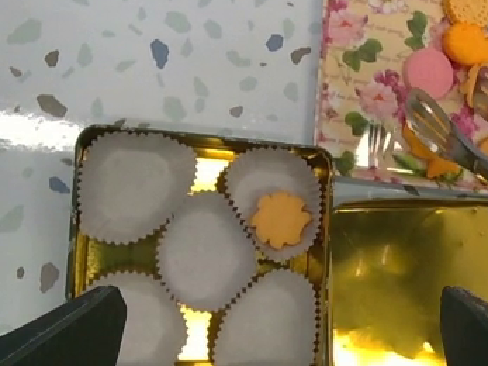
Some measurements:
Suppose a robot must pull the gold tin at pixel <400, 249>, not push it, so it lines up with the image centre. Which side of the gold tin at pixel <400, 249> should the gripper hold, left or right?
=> left
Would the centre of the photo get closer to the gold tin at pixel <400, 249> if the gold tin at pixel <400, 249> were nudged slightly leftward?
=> yes
